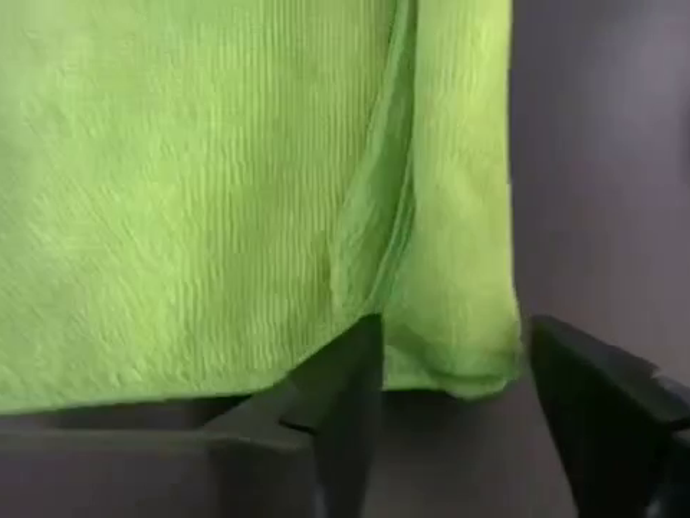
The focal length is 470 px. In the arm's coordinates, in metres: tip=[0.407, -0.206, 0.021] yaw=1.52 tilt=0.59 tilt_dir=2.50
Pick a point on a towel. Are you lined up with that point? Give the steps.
Towel: pixel (167, 202)
Going straight down, the gripper lands at: (458, 344)
Gap right in the image ≈ -0.066 m
Gap up in the image ≈ 0.034 m
Image right, in the arm's axes = (cos(yaw), sin(yaw)) = (cos(1.52), sin(1.52)) = (0.051, 0.999)
Image up, in the arm's axes = (-sin(yaw), cos(yaw)) = (-0.999, 0.051)
Move = gap right × image right + gap up × image up = -0.066 × (0.051, 0.999) + 0.034 × (-0.999, 0.051) = (-0.037, -0.064) m
Goal = tip + move = (0.407, -0.206) + (-0.037, -0.064) = (0.370, -0.270) m
Length of the move = √((-0.037)² + (-0.064)²) = 0.074 m
Lined up (within 0.02 m)? 0.074 ≥ 0.02, so no
